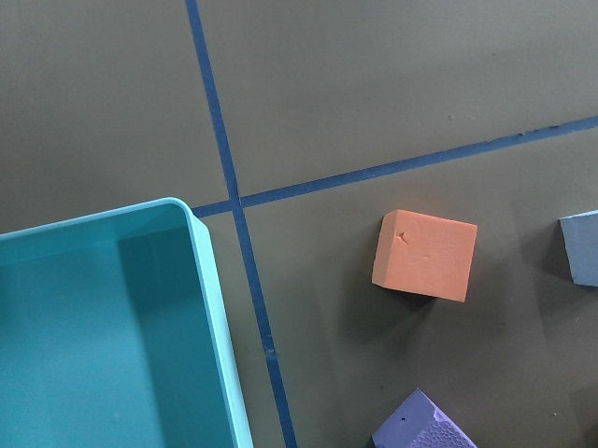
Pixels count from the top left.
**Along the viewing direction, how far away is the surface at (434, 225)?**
approximately 13.1 in

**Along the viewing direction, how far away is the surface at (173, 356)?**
approximately 15.0 in

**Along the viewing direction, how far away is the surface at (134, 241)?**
approximately 15.2 in

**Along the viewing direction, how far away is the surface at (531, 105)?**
approximately 15.7 in

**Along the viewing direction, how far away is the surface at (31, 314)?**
approximately 15.0 in

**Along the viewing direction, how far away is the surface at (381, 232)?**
approximately 15.0 in

